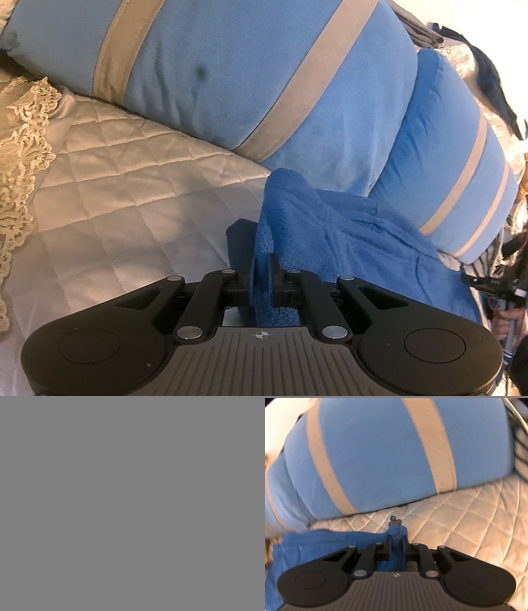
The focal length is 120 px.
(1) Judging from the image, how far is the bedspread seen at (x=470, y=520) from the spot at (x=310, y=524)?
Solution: 18.0 in
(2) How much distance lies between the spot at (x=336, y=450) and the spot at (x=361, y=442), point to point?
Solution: 2.2 in
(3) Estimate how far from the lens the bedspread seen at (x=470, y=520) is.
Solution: 6.0 in
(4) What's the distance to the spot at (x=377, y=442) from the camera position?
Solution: 7.2 in
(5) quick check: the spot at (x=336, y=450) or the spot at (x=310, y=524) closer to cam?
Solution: the spot at (x=336, y=450)
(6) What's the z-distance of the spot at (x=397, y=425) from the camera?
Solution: 6.4 in
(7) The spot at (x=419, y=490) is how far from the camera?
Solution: 8.7 in
